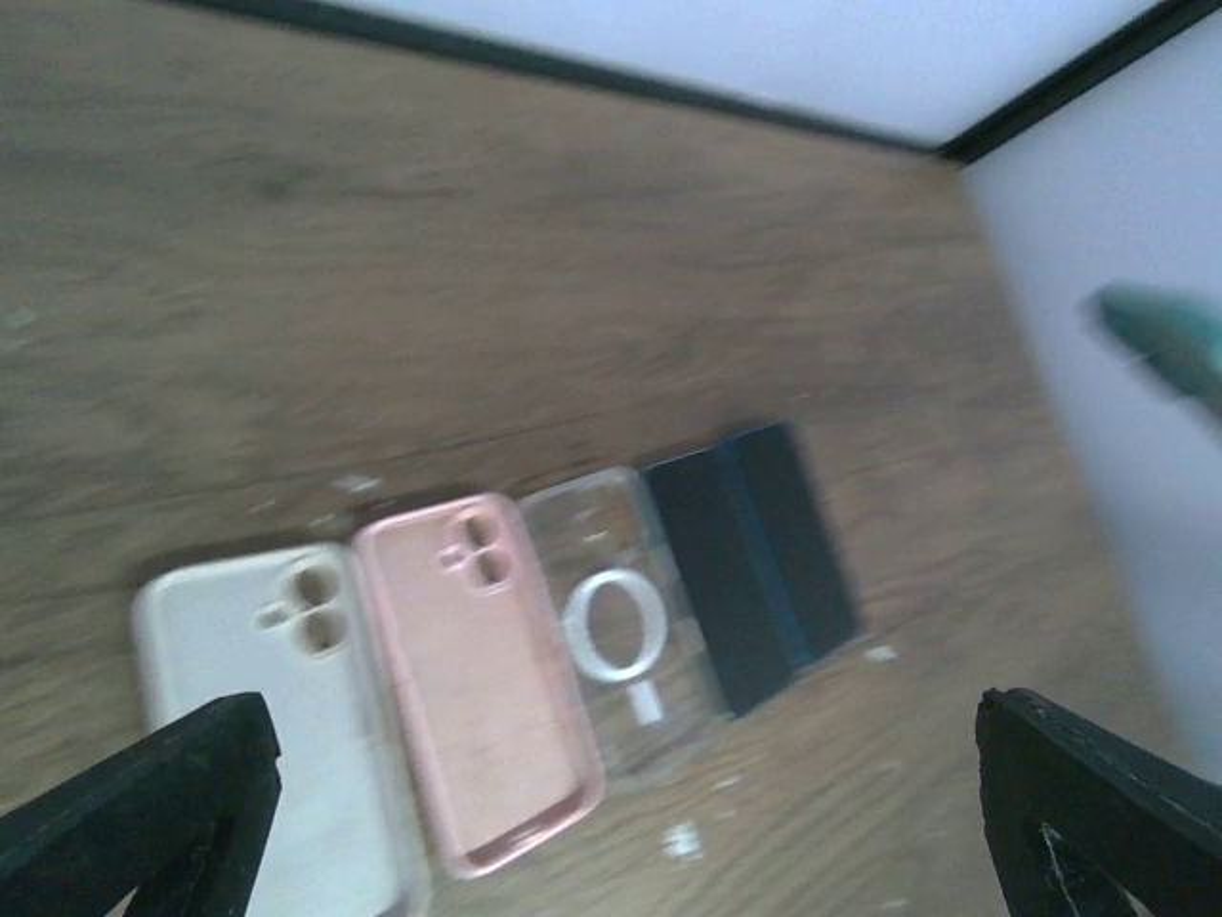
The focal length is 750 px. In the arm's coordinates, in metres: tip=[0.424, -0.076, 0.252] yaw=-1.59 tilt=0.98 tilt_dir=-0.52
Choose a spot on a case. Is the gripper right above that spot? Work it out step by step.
Case: at (634, 640)
Spot straight below the gripper: (250, 759)
Error right in the image ~ 0.182 m
Error up in the image ~ 0.060 m
Image right, in the arm's axes = (cos(yaw), sin(yaw)) = (cos(-1.59), sin(-1.59)) = (-0.019, -1.000)
Image up, in the arm's axes = (-sin(yaw), cos(yaw)) = (1.000, -0.019)
Move = error right * image right + error up * image up = 0.182 * (-0.019, -1.000) + 0.060 * (1.000, -0.019) = (0.057, -0.183) m
Target = tip + move = (0.424, -0.076) + (0.057, -0.183) = (0.481, -0.259) m
Length of the move = sqrt(0.057**2 + (-0.183)**2) = 0.192 m
Lined up (within 0.02 m)? 0.192 >= 0.02, so no
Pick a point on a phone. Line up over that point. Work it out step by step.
Phone: at (503, 749)
Spot straight below the gripper: (250, 759)
Error right in the image ~ 0.106 m
Error up in the image ~ 0.004 m
Image right, in the arm's axes = (cos(yaw), sin(yaw)) = (cos(-1.59), sin(-1.59)) = (-0.019, -1.000)
Image up, in the arm's axes = (-sin(yaw), cos(yaw)) = (1.000, -0.019)
Move = error right * image right + error up * image up = 0.106 * (-0.019, -1.000) + 0.004 * (1.000, -0.019) = (0.002, -0.106) m
Target = tip + move = (0.424, -0.076) + (0.002, -0.106) = (0.426, -0.182) m
Length of the move = sqrt(0.002**2 + (-0.106)**2) = 0.106 m
Lined up to begin with (within 0.02 m)? 0.106 >= 0.02, so no
